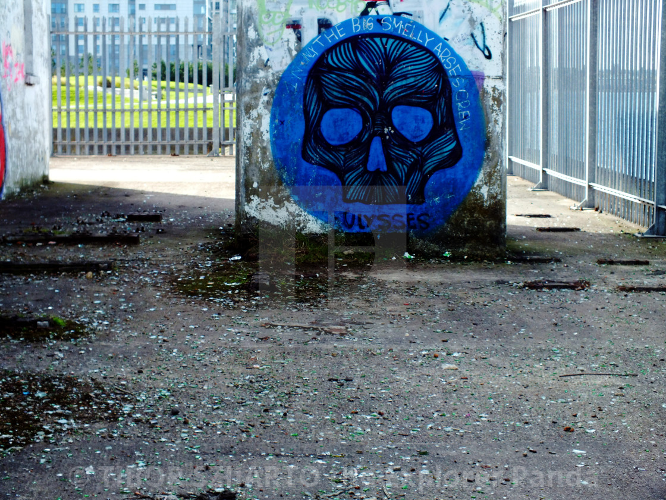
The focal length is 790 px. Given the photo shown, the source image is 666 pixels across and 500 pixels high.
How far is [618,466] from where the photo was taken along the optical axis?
10.00ft

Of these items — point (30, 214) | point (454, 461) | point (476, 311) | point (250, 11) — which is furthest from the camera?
point (30, 214)

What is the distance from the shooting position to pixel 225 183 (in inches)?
469

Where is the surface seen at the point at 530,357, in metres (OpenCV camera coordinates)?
(1.08, 0.59, 4.34)

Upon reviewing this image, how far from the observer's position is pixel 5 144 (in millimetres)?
9719

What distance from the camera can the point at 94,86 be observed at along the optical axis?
50.3 feet

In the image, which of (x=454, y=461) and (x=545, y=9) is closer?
(x=454, y=461)

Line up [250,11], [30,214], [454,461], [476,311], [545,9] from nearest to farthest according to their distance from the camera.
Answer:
[454,461] < [476,311] < [250,11] < [30,214] < [545,9]

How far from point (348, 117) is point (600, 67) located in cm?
393

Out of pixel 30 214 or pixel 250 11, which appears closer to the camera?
pixel 250 11

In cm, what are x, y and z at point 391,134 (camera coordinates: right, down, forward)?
(51, -101, 694)

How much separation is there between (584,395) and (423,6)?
4107 millimetres

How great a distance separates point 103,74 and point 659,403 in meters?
13.8

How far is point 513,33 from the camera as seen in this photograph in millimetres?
12688

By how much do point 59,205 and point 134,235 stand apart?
8.46ft

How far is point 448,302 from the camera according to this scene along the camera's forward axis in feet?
18.0

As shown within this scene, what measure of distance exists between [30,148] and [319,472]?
30.1 ft

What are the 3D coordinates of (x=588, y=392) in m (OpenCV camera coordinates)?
(1.23, 0.69, 3.81)

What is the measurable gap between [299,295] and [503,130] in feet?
8.08

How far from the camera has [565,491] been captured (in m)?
2.86

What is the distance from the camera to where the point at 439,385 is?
390 cm

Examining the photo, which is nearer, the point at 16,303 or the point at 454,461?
the point at 454,461

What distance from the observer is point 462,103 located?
6789mm
